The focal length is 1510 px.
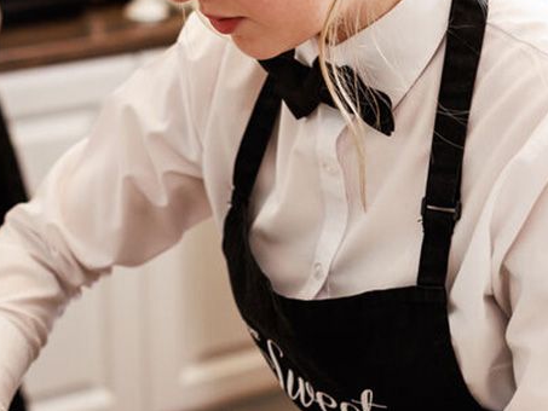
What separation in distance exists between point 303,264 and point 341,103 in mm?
148

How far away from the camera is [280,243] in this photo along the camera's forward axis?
3.82 feet

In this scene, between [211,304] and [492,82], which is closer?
[492,82]

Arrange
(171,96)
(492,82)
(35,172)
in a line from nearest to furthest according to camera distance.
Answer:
1. (492,82)
2. (171,96)
3. (35,172)

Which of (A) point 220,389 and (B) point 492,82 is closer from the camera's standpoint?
(B) point 492,82

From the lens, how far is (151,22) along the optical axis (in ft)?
9.12

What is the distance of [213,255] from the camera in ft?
9.40

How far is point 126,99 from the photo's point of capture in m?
1.25

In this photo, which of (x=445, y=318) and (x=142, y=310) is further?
(x=142, y=310)

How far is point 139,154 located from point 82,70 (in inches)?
56.2

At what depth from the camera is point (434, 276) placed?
3.38 feet

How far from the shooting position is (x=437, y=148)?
1.01 metres

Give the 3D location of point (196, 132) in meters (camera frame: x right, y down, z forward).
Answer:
(-0.06, -0.06, 1.22)

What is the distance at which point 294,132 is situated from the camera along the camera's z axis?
114 cm

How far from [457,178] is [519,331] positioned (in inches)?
4.5

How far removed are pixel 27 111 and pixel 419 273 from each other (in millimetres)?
1683

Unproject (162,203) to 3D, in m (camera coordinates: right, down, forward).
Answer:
(-0.09, 0.00, 1.27)

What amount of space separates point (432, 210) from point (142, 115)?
321 mm

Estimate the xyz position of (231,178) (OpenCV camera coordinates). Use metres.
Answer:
(-0.03, -0.02, 1.21)

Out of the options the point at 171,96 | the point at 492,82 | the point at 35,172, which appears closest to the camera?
the point at 492,82

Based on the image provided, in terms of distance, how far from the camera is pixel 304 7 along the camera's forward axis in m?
0.96

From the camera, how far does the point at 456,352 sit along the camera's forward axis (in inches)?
41.1

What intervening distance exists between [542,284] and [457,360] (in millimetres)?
127
